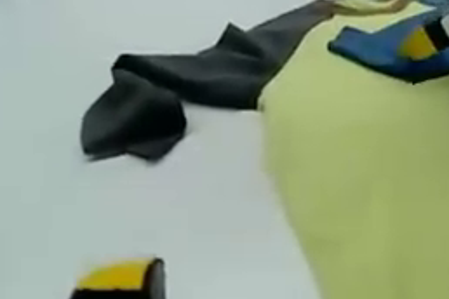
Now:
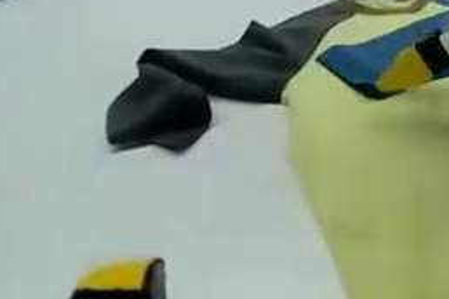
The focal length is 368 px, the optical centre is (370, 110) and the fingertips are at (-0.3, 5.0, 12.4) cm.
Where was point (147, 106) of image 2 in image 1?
[121, 114]
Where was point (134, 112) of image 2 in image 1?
[109, 119]
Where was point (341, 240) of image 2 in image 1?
[321, 249]
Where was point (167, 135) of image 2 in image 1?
[141, 143]
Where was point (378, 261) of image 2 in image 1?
[361, 269]
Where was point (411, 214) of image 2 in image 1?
[394, 219]
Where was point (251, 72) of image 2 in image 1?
[228, 76]
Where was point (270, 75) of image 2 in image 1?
[247, 79]
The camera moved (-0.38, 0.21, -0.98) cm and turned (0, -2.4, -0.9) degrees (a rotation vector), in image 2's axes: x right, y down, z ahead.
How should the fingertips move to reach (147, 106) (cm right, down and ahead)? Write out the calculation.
Match in image 1: (121, 114)
Lens distortion: too large to triangulate
Depth by eye ≈ 27.0 cm
Right of the camera ≈ -18.9 cm
Down from the camera ≈ -0.3 cm
From the fingertips = (right, down, depth) − fingertips = (-18.9, -0.3, 27.0) − (-0.3, 5.0, 12.4) = (-18.6, -5.3, 14.6) cm
Between the fingers? no
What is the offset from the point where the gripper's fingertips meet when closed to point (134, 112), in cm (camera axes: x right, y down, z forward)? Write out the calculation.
Match in image 1: (109, 119)
Lens distortion: too large to triangulate
Depth by eye ≈ 26.8 cm
Right of the camera ≈ -20.2 cm
Down from the camera ≈ 0.2 cm
From the fingertips = (right, down, depth) − fingertips = (-20.2, 0.2, 26.8) − (-0.3, 5.0, 12.4) = (-19.9, -4.8, 14.4) cm
Between the fingers? no
